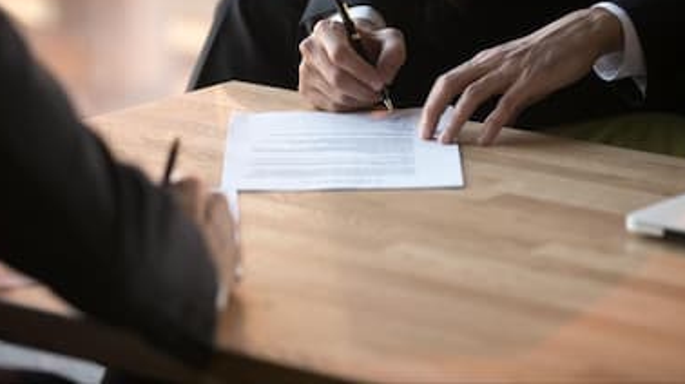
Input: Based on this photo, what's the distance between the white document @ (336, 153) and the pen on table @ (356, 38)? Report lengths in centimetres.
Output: The distance from the white document @ (336, 153) to the pen on table @ (356, 38) is 22cm.
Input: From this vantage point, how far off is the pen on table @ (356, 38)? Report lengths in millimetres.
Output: Relative to the camera, the pen on table @ (356, 38) sits at a depth of 2060mm.
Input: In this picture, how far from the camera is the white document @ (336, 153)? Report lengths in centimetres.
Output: From the lens, the white document @ (336, 153) is about 187cm away.
